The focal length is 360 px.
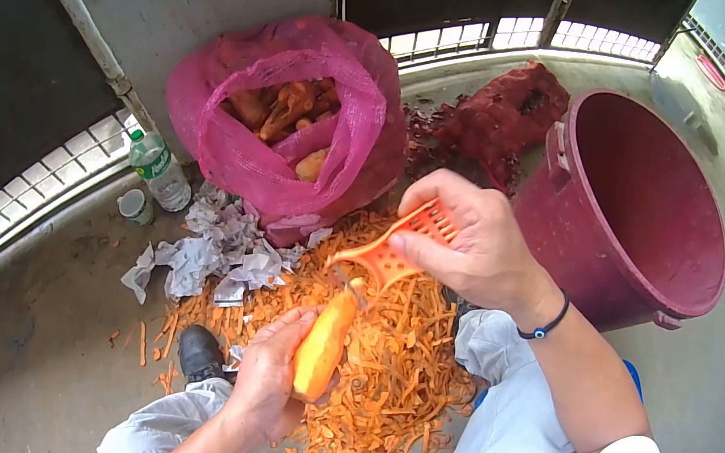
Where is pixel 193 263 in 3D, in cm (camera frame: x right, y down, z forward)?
(-42.0, 8.5, 83.5)

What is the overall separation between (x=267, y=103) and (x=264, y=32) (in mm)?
170

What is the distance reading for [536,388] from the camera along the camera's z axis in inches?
13.34

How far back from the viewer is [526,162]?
108.4 centimetres

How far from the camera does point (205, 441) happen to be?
25.0 centimetres

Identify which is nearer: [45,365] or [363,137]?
[363,137]

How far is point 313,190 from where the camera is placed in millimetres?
657

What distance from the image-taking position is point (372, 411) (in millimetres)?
710

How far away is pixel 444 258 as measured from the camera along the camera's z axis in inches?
9.96

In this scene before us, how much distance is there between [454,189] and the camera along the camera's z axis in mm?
251

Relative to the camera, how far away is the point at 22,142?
78.8cm

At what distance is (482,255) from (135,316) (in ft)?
3.091

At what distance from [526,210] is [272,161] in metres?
0.472

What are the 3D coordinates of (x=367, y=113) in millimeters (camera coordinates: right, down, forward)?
(10, -192, 594)

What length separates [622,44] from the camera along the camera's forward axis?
55.09 inches

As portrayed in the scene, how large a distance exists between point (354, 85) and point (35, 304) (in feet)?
3.962

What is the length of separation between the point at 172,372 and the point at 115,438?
21.45 inches

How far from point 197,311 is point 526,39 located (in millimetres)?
1629

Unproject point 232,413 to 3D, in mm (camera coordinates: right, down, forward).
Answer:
(-109, 154, 260)
